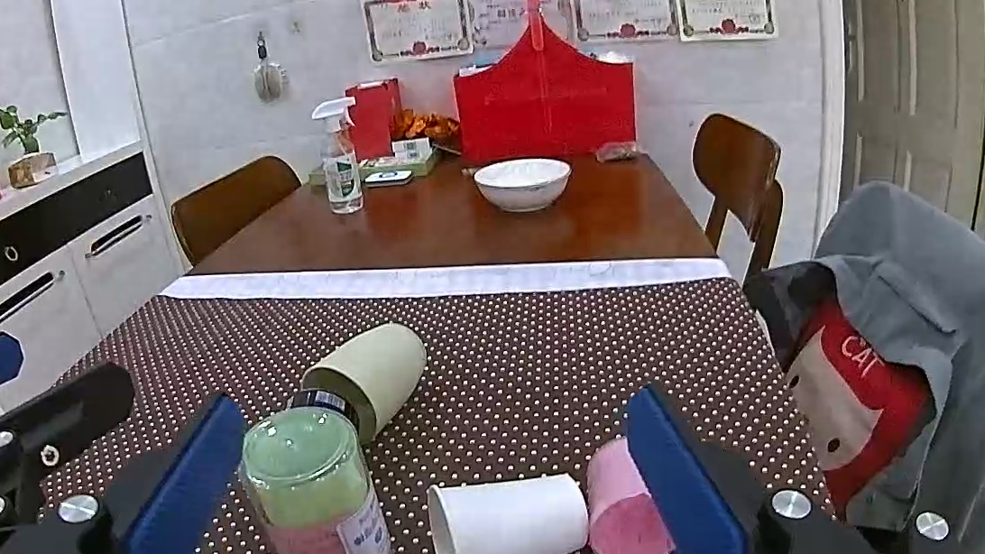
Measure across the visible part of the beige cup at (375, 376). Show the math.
Actual size ≈ 7.0 cm
Opposite edges: (342, 345), (404, 403)
Size in pixels = sqrt((404 - 342)^2 + (403 - 345)^2) = 85 px
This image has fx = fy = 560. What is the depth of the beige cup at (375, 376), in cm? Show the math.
Depth = focal length * actual size / size in pixels = 560 * 7.0 / 85 = 46.1 cm
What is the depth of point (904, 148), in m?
1.655
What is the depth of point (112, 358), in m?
0.624
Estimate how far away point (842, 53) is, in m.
1.155
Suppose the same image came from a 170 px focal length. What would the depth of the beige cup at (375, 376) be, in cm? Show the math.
Depth = focal length * actual size / size in pixels = 170 * 7.0 / 85 = 14.0 cm
